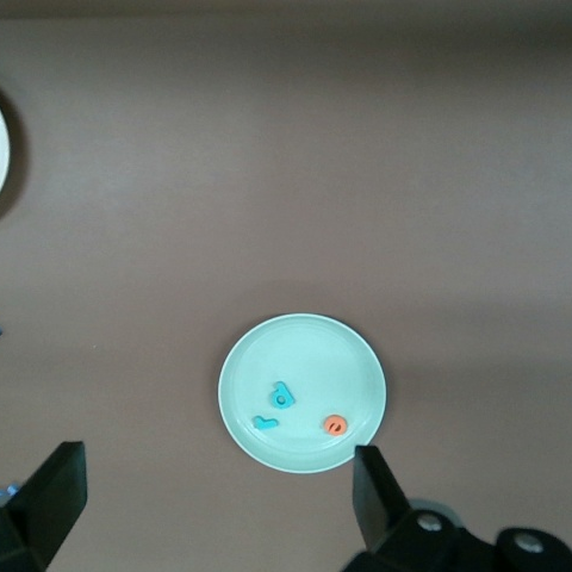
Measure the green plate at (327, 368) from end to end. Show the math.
True size: about 19.8 cm
Opposite edges: (218, 393), (385, 393)
Size in the image = 385 - 218 = 167 px
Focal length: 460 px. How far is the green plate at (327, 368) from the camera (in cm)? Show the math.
Distance = focal length * true size / size in the image = 460 * 19.8 / 167 = 54.5 cm
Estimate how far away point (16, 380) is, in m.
0.609
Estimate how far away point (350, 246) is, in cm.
54.4
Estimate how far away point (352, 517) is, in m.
0.588
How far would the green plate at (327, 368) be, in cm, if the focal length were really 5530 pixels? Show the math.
Distance = focal length * true size / size in the image = 5530 * 19.8 / 167 = 655.7 cm
